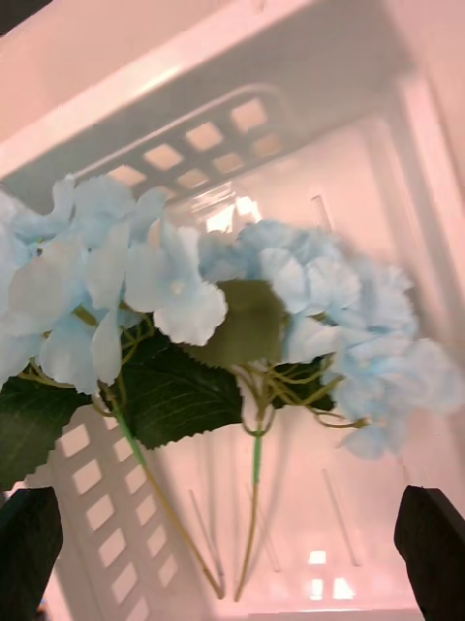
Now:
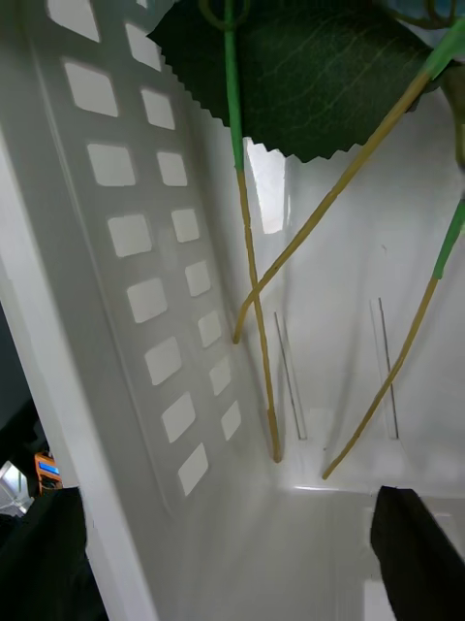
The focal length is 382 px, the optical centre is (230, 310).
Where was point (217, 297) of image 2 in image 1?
[151, 485]
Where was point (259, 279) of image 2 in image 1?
hidden
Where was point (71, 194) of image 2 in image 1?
[52, 472]
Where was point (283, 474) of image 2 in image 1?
[213, 604]
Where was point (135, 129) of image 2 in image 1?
[88, 408]
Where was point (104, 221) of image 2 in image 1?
[71, 477]
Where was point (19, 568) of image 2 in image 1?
on the gripper
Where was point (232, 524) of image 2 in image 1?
out of view
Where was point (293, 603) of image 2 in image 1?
out of view
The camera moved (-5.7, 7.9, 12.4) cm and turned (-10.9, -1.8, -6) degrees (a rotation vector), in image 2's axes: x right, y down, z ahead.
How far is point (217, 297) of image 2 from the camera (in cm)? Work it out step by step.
In image 1: (151, 485)
Lens distortion: small
Corrected for the turn = (151, 485) rotated by (10.9, 1.8, 6) degrees = (155, 395)
Disparity in y = 395 − 297 = 98 px
Pixels from centre = 395 − 310 = 85 px
Depth = (focal length × move down − pixels from centre × move ahead) ÷ disparity = (382 × 7.9 − 85 × 12.4) ÷ 98 = (3017.8 − 1054) ÷ 98 = 1963.8 ÷ 98 = 20.0 cm
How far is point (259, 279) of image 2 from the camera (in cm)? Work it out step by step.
In image 1: hidden, so can't triangulate
Depth ≈ 19.7 cm
